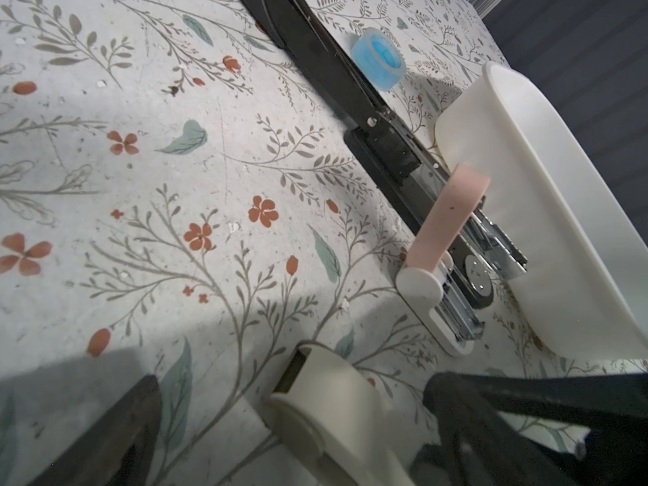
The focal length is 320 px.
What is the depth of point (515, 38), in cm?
68.9
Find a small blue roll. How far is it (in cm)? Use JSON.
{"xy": [376, 57], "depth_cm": 26.6}
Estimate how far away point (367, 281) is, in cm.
18.0
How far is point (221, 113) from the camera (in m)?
0.17
